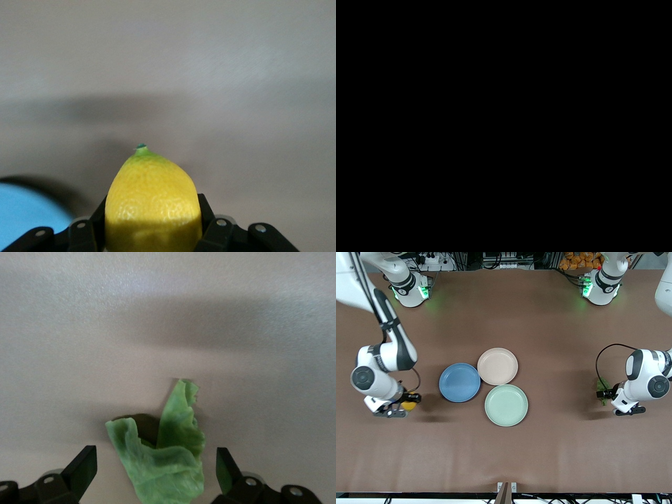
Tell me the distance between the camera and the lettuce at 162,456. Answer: The camera is 5.5 inches from the lettuce at 162,456.
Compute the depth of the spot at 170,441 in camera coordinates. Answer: Depth: 5.9 inches.
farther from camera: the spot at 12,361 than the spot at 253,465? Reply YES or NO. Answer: NO
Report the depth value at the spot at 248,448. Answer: I'd estimate 6.6 inches.
